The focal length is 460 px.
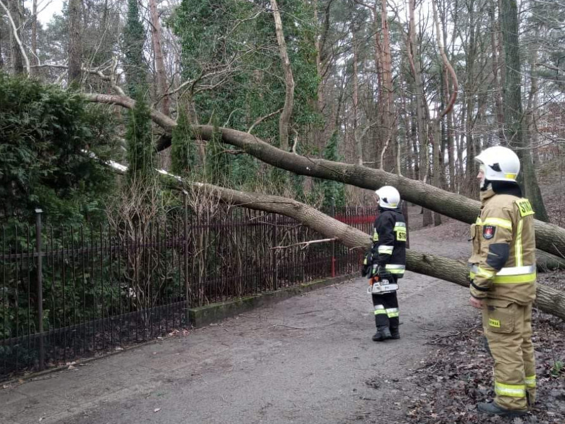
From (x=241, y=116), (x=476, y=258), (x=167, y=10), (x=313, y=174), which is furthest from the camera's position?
(x=167, y=10)

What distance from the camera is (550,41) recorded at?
37.6 feet

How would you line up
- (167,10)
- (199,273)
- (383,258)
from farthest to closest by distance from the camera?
(167,10)
(199,273)
(383,258)

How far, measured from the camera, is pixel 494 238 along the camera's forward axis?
389cm

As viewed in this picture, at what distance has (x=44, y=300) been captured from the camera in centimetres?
566

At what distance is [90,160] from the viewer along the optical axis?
6.72m

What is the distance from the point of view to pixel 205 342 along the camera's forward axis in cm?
658

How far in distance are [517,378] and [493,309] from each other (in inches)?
21.6

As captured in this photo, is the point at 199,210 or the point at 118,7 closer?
the point at 199,210

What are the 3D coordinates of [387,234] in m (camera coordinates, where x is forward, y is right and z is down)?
(6.30, 1.41, 0.31)

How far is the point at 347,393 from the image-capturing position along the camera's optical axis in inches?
181

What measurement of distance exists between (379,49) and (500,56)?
7131 mm

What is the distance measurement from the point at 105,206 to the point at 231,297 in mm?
2735

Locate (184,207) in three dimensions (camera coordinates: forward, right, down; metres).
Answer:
(7.46, -1.59, -0.07)

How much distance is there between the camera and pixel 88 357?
19.2ft

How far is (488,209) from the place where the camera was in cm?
401

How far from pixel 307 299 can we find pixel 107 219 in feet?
14.3

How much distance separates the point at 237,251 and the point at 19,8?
10873 mm

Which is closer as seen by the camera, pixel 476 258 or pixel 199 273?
pixel 476 258

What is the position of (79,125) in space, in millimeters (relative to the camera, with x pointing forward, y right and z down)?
(6396, -2835, -1215)

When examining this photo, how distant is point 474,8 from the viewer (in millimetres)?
24001

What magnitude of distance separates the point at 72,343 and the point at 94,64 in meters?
15.3

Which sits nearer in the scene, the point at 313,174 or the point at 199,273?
the point at 199,273
